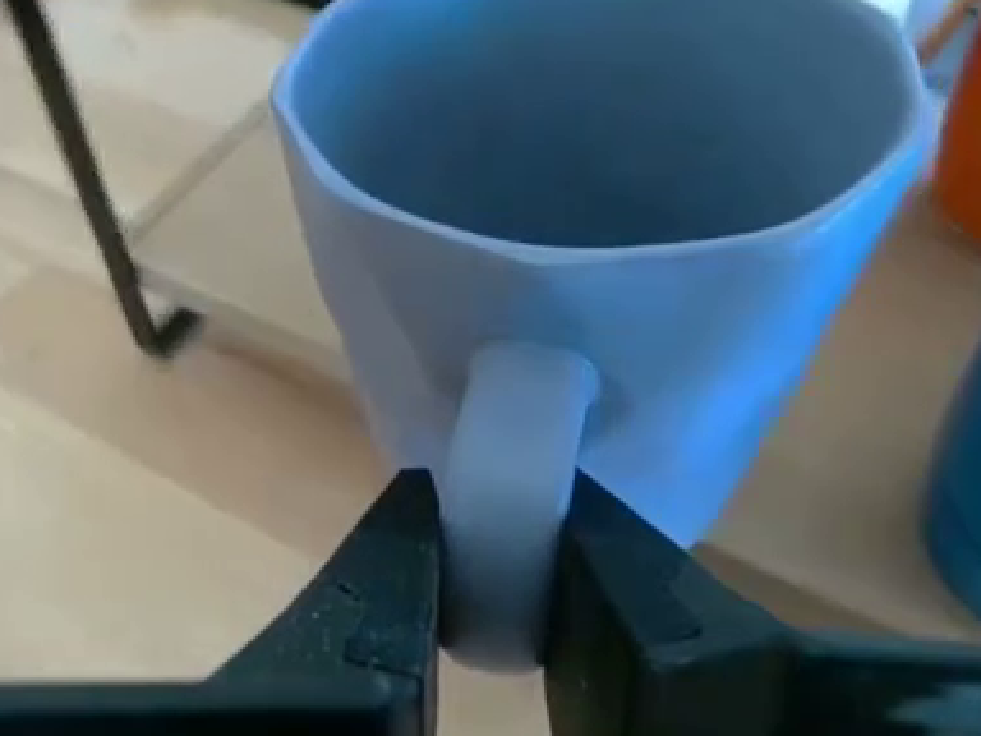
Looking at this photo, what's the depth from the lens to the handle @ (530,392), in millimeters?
96 mm.

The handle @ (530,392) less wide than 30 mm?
Yes.

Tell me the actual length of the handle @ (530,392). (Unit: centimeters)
3.7 cm.

